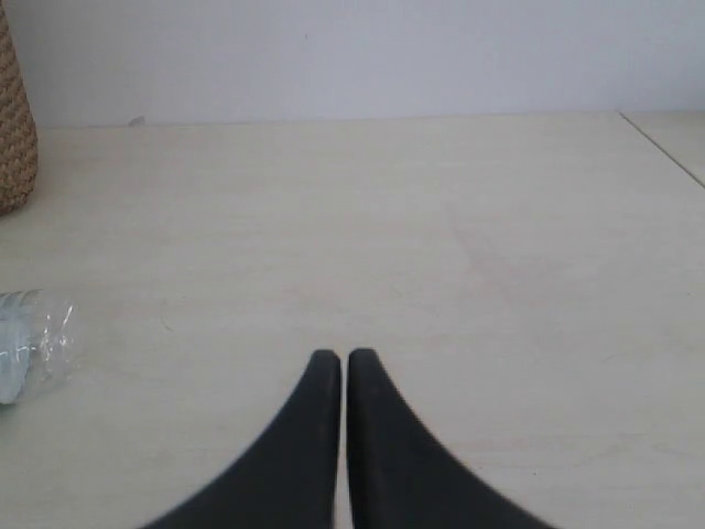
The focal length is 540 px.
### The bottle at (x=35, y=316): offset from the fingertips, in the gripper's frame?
The hand-frame displacement from the fingertips to the bottle at (x=35, y=316) is 21.7cm to the left, 11.1cm down and 24.3cm forward.

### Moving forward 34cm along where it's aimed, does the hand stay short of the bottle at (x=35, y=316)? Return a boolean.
false

